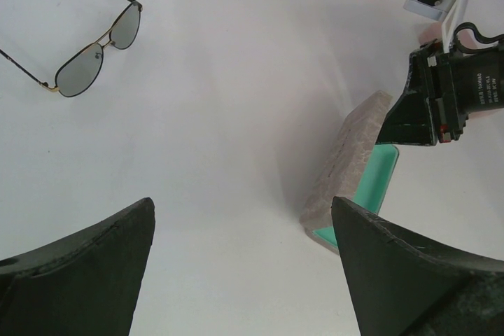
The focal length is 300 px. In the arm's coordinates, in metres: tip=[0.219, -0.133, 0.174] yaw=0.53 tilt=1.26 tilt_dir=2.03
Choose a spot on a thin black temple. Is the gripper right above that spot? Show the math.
Thin black temple: pixel (25, 70)
Going straight down, the gripper lands at: (209, 247)
Gap right in the picture ≈ -0.205 m
Gap up in the picture ≈ 0.179 m
Picture right, in the arm's axes = (cos(yaw), sin(yaw)) = (cos(0.53), sin(0.53)) = (0.863, 0.506)
Picture up, in the arm's axes = (-sin(yaw), cos(yaw)) = (-0.506, 0.863)
Move = gap right × picture right + gap up × picture up = -0.205 × (0.863, 0.506) + 0.179 × (-0.506, 0.863) = (-0.267, 0.051) m
New position = tip + move = (0.219, -0.133) + (-0.267, 0.051) = (-0.048, -0.082) m
Distance to move = √((-0.267)² + 0.051²) = 0.272 m
Lined up (within 0.02 m)? 0.272 ≥ 0.02, so no
